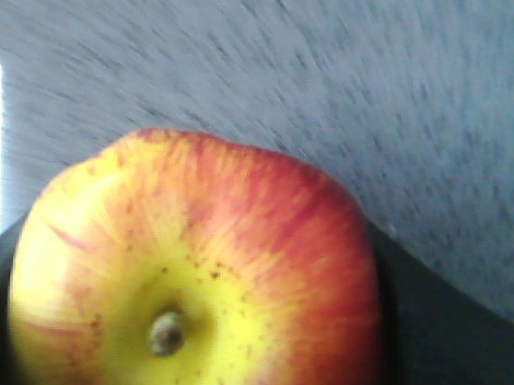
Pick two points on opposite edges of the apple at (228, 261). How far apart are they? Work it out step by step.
True size ≈ 5.8 cm
Opposite edges: (13, 261), (374, 261)
Size in the image = 374 - 13 = 361 px
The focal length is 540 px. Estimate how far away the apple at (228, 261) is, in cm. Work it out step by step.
Distance = focal length · true size / size in the image = 540 · 5.8 / 361 = 8.7 cm
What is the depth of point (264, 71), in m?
0.193
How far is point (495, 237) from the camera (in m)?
0.175
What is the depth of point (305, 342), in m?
0.083
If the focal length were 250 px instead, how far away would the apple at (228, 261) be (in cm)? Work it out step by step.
Distance = focal length · true size / size in the image = 250 · 5.8 / 361 = 4.0 cm
